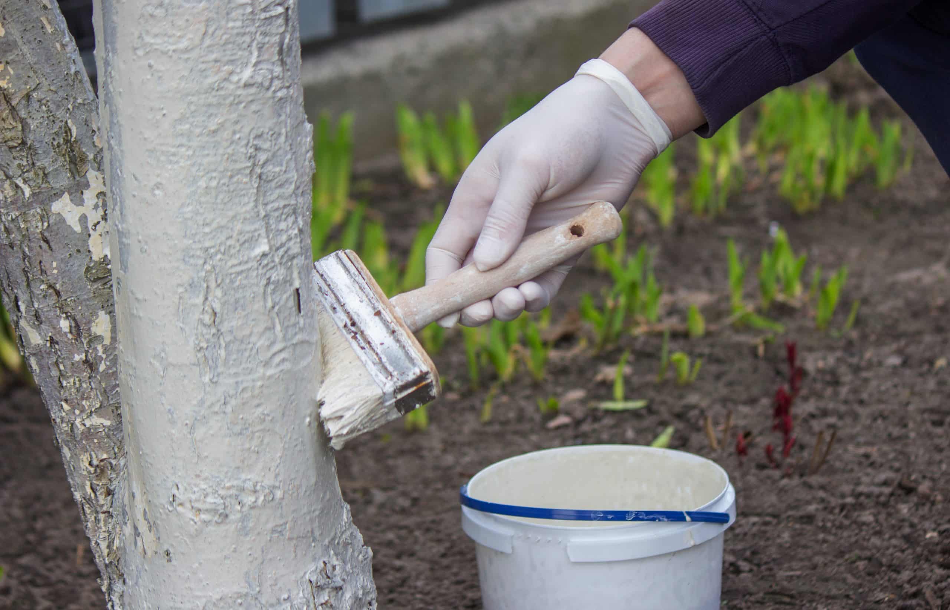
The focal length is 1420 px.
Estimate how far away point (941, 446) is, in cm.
118.0
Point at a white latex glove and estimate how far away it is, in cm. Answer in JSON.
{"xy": [545, 182], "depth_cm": 95.4}
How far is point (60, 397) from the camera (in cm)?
90.6
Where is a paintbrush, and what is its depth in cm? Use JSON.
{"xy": [387, 327], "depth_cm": 84.5}
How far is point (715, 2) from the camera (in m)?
0.93
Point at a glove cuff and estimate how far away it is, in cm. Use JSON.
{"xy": [630, 100], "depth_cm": 96.8}
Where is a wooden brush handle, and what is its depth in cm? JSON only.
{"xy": [512, 268], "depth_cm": 92.0}
